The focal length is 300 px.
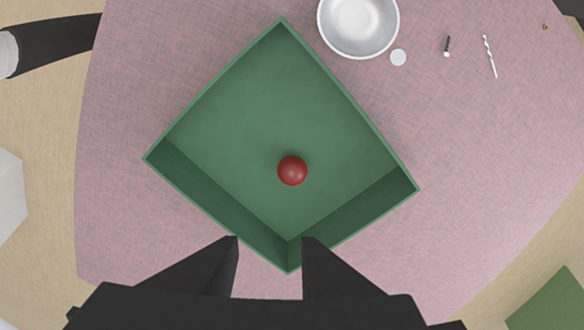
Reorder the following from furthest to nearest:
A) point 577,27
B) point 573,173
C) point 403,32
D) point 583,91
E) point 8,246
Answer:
point 8,246 > point 577,27 > point 573,173 > point 583,91 > point 403,32

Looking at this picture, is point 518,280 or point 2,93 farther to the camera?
point 518,280

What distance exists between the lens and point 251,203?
0.46 m

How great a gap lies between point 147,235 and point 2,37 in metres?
0.43

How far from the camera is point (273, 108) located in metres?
0.38

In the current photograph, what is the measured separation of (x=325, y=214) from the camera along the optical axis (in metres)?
0.47

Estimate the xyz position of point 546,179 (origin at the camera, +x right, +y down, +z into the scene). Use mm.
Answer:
(527, 31, 454)

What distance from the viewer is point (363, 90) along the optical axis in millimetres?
375

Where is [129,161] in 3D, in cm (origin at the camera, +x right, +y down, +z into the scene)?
(-25.7, -0.5, 41.9)

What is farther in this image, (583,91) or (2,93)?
(2,93)

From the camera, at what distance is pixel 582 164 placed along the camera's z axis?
43.9 centimetres

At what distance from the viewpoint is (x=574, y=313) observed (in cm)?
140.7

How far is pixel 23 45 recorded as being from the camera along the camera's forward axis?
0.30 m

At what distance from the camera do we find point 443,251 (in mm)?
529

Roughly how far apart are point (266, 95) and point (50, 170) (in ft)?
4.77

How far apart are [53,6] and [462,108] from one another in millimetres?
1416

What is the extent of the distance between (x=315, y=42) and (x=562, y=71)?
17.49 inches
